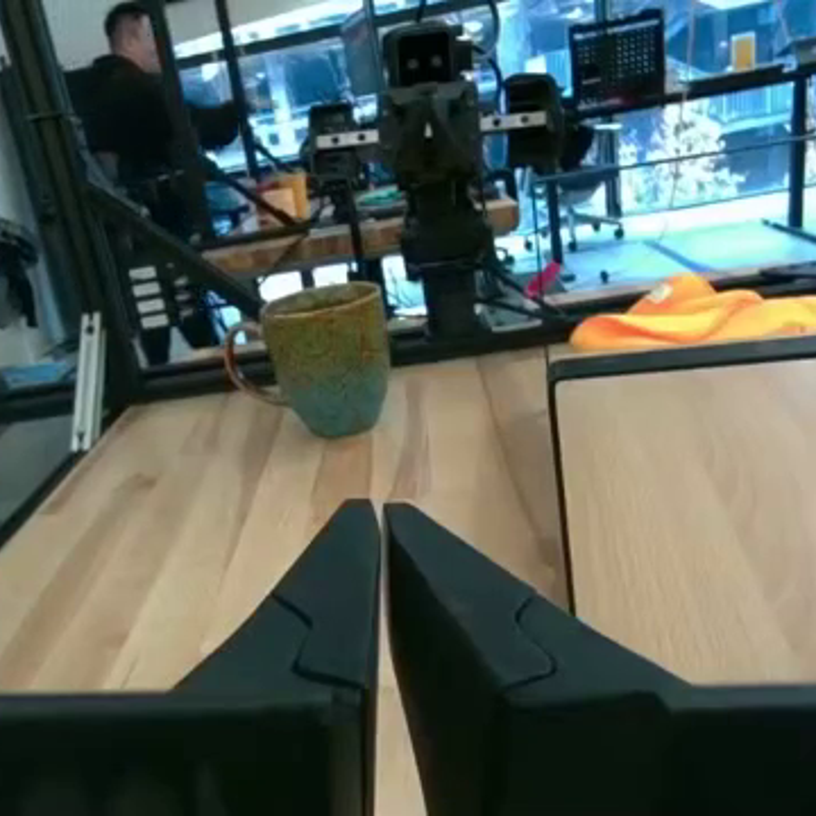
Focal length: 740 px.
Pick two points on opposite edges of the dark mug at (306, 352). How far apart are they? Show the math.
Real span ≈ 12.2 cm
Edge pixels: (298, 292), (318, 433)
Apparent span = √((318 − 298)² + (433 − 292)²) = 142 px
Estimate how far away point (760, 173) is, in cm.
421.0
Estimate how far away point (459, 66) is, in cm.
55.5
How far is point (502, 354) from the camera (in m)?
0.74
